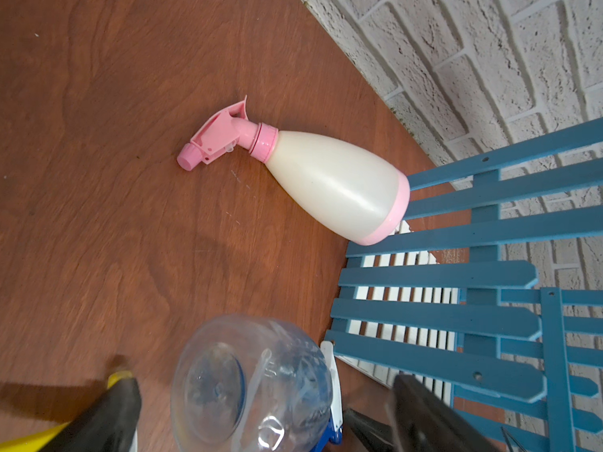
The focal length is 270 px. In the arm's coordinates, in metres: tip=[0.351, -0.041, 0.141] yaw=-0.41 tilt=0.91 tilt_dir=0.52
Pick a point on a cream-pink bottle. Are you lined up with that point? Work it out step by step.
Cream-pink bottle: at (339, 181)
Going straight down, the gripper lands at: (160, 340)
Gap right in the picture ~ 0.128 m
Gap up in the picture ~ 0.123 m
Picture right, in the arm's axes = (cos(yaw), sin(yaw)) = (cos(-0.41), sin(-0.41)) = (0.917, -0.399)
Picture up, in the arm's axes = (-sin(yaw), cos(yaw)) = (0.399, 0.917)
Move = gap right * picture right + gap up * picture up = 0.128 * (0.917, -0.399) + 0.123 * (0.399, 0.917) = (0.166, 0.062) m
New position = tip + move = (0.351, -0.041) + (0.166, 0.062) = (0.517, 0.021) m
Length of the move = sqrt(0.166**2 + 0.062**2) = 0.177 m
Lined up (within 0.02 m)? 0.177 >= 0.02, so no
